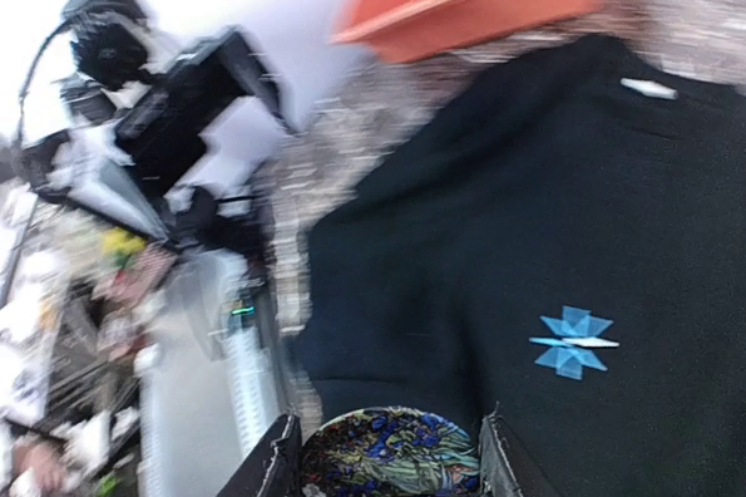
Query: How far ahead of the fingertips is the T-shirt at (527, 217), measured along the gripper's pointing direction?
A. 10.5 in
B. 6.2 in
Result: A
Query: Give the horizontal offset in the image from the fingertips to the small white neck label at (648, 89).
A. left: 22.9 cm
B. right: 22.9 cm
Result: B
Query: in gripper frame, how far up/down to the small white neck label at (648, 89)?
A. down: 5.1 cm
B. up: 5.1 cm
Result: B
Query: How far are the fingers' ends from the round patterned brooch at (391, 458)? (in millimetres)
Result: 7 mm.
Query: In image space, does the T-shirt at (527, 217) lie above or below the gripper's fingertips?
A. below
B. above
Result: B
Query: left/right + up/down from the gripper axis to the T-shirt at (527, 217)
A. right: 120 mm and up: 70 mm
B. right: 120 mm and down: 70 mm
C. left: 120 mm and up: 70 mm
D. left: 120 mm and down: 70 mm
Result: B
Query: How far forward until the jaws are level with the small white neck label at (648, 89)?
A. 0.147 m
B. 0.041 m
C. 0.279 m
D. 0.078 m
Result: C
